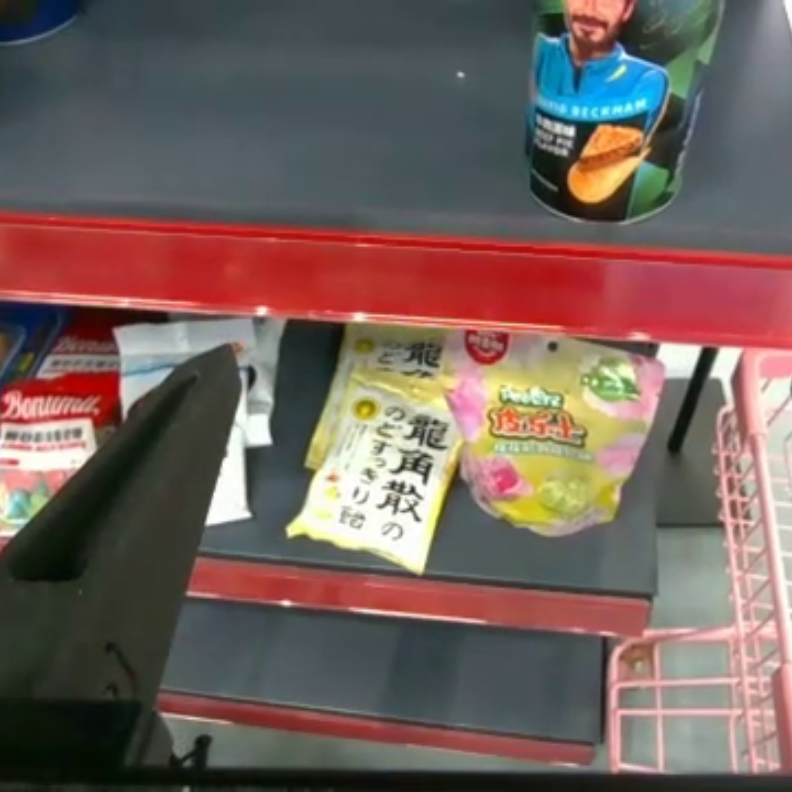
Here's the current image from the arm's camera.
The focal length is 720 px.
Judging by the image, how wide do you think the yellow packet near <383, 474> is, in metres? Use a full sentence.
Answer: Edge to edge, the yellow packet near <383, 474> spans 0.117m.
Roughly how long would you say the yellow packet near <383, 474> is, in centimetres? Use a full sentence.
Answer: Based on the photo, the length of the yellow packet near <383, 474> is estimated at 17.5cm.
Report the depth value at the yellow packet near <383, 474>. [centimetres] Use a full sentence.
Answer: Relative to the camera, the yellow packet near <383, 474> sits at a depth of 67.0cm.
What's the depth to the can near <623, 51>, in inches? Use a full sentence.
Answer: In camera coordinates, the can near <623, 51> has a depth of 8.8in.
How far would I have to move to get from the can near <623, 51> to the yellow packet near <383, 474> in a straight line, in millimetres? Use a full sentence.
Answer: The estimated distance from the yellow packet near <383, 474> to the can near <623, 51> is 496mm.
